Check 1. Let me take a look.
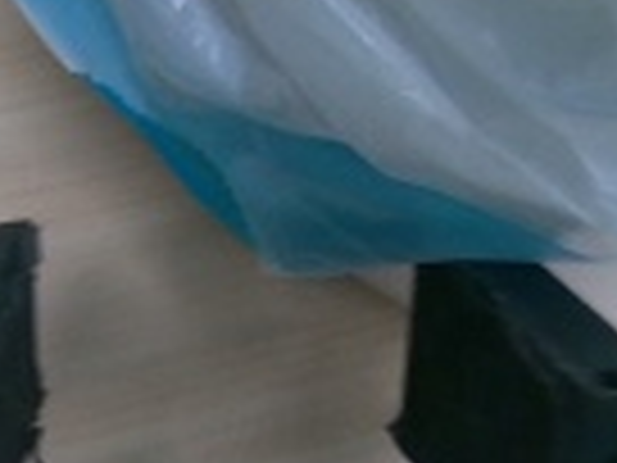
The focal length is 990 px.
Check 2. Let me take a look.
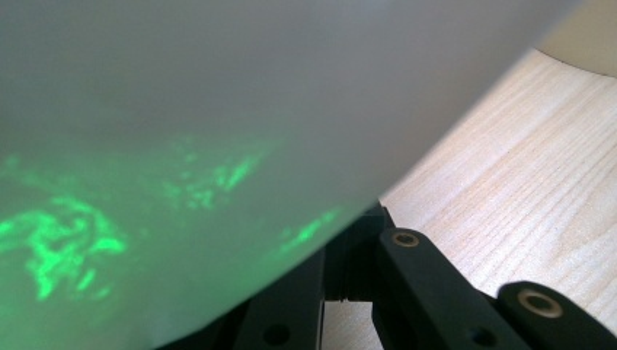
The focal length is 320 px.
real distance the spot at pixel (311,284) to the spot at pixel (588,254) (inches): 5
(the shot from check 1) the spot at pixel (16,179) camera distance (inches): 6
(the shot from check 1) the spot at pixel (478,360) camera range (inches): 4
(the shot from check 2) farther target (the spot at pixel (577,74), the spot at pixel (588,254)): spot at pixel (577,74)
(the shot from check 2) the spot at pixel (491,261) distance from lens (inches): 5
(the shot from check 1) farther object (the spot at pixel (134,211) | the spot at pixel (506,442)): spot at pixel (134,211)
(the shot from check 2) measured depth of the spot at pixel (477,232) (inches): 5
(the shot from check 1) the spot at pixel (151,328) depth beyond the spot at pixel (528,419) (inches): 2
